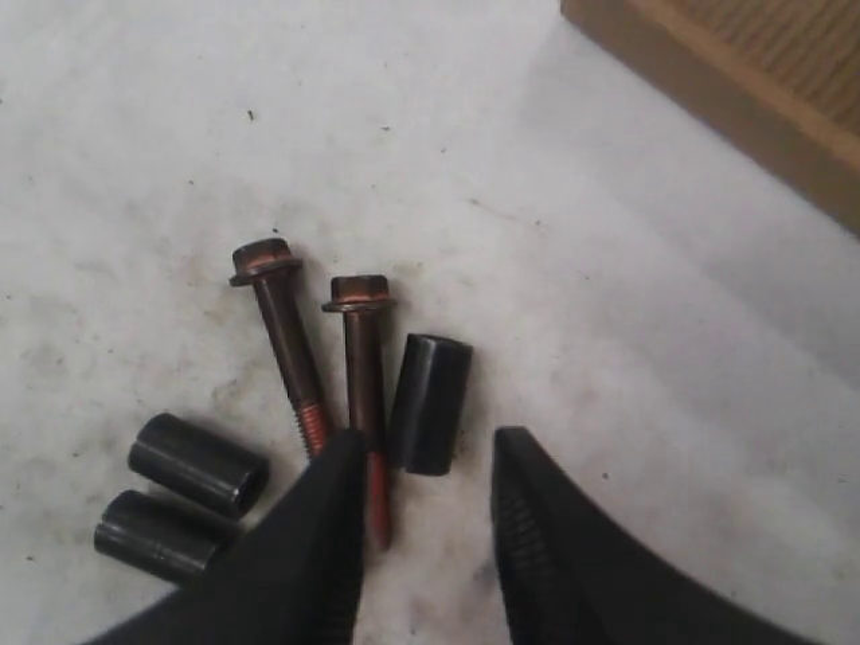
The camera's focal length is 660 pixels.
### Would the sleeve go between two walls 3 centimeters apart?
Yes.

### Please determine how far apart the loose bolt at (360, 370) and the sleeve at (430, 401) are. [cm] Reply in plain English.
I'd say 2.2 centimeters.

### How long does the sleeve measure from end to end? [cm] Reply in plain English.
It's about 3.5 centimeters long.

